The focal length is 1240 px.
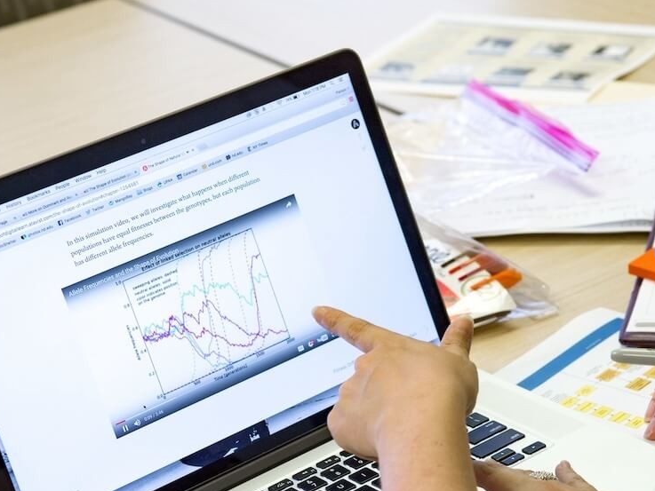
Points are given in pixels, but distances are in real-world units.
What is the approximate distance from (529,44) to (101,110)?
597 millimetres

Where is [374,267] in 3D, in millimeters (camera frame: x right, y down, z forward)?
(37, 18, 977)

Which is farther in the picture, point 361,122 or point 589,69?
point 589,69

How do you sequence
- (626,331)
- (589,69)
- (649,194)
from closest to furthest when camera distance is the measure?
(626,331) < (649,194) < (589,69)

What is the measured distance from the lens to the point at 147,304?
35.8 inches

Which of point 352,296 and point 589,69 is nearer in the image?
point 352,296

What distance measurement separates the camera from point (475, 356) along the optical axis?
1.09 metres

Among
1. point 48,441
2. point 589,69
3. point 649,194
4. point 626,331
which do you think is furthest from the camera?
point 589,69

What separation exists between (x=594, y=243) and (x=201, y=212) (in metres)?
0.48

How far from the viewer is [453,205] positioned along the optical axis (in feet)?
4.38

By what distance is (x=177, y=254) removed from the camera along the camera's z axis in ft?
3.03

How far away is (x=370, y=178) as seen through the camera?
38.8 inches

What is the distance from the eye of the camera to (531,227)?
1.27 metres

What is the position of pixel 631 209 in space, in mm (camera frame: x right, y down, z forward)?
(311, -36, 1250)

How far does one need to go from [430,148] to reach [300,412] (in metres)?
0.59

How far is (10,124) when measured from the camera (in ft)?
5.69

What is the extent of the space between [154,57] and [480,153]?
2.14ft

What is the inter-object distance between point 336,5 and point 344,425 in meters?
1.23

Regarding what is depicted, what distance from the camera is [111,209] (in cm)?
91

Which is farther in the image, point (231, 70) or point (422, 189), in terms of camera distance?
point (231, 70)

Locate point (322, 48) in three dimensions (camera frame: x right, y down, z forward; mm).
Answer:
(-8, -288, 1804)

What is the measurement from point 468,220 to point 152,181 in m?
0.47

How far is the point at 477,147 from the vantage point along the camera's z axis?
1.44 metres
